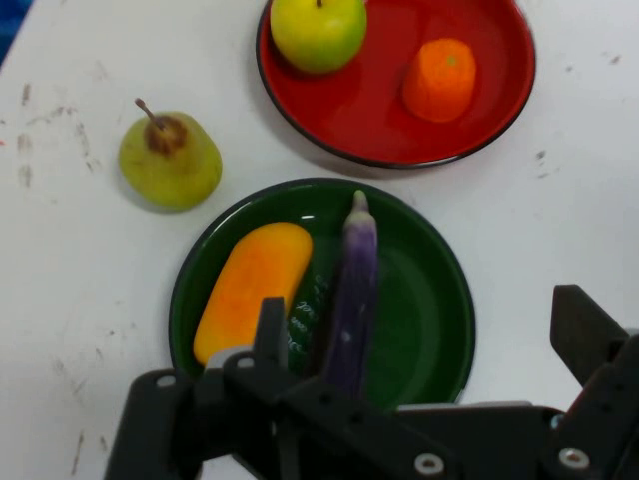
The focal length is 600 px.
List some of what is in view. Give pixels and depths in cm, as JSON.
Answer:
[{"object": "mango", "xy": [252, 289], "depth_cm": 41.9}, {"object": "green plate", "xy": [428, 329], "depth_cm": 45.9}]

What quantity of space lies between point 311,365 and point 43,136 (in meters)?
0.299

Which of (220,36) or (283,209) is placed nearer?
(283,209)

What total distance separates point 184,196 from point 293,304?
0.117 metres

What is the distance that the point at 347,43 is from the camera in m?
0.503

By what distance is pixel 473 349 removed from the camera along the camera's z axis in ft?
1.416

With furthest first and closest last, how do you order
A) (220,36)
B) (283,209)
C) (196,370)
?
(220,36)
(283,209)
(196,370)

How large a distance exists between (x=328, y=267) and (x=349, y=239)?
0.039 m

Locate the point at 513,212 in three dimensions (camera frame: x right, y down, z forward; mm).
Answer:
(160, -22, 503)

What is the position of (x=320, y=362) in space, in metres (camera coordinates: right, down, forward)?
(0.001, 0.085, 0.415)

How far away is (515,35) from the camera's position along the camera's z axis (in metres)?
0.536

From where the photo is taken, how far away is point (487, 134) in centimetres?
49.1

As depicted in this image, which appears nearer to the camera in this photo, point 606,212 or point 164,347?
point 164,347

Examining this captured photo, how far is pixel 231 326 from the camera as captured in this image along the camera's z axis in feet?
1.341

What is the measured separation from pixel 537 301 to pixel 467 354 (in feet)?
0.290

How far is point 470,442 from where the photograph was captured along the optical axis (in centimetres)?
10.6

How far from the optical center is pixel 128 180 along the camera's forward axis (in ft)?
1.521

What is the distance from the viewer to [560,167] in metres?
0.519
